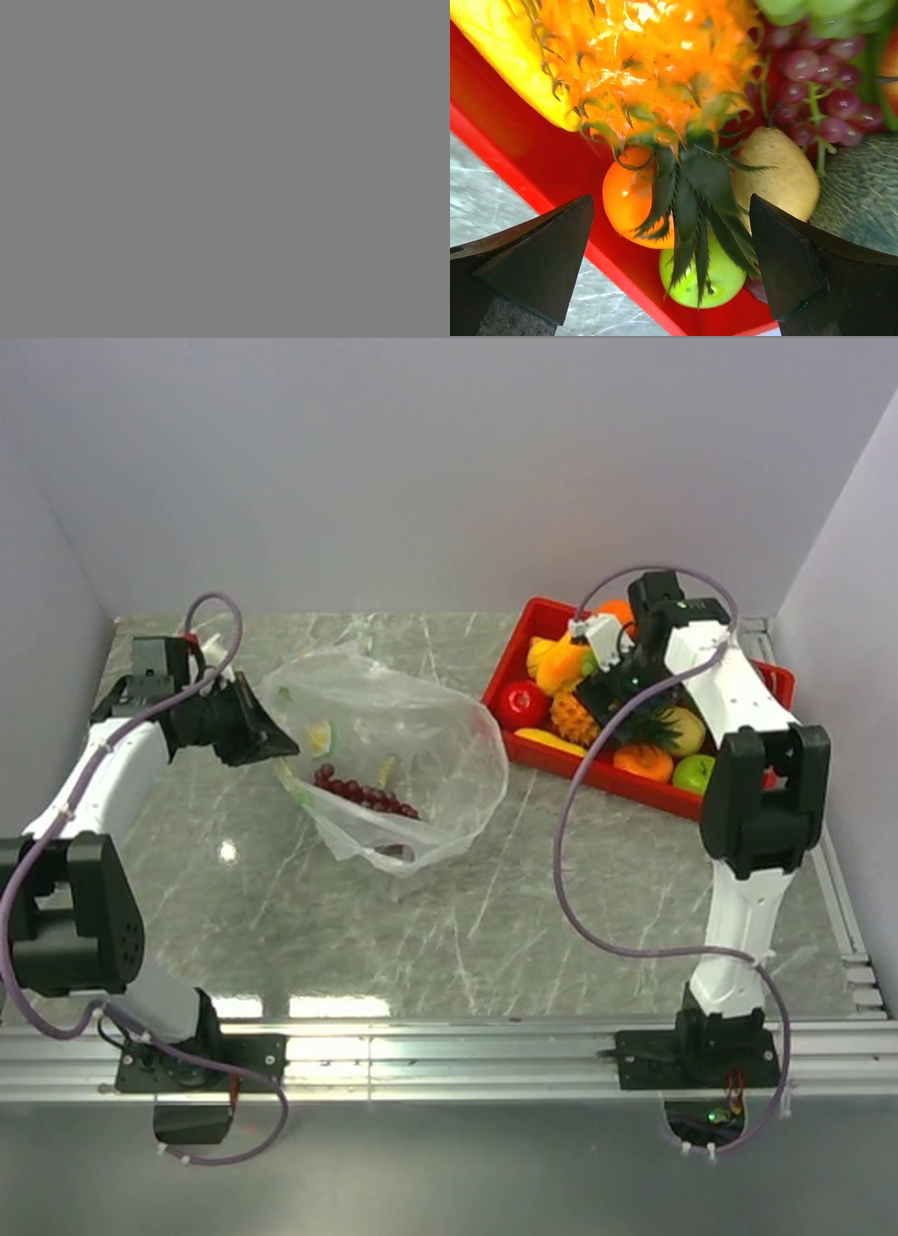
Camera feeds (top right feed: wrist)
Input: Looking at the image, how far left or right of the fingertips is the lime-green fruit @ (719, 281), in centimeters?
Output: Right: 3.8 cm
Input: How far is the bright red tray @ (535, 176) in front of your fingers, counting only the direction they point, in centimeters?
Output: 1.5 cm
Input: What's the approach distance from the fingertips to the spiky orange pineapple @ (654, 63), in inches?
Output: 0.7 in
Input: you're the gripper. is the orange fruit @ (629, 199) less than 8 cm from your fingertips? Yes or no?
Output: Yes
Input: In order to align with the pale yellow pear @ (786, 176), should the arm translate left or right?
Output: Right
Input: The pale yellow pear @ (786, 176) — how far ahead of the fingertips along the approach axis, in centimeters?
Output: 3.0 cm
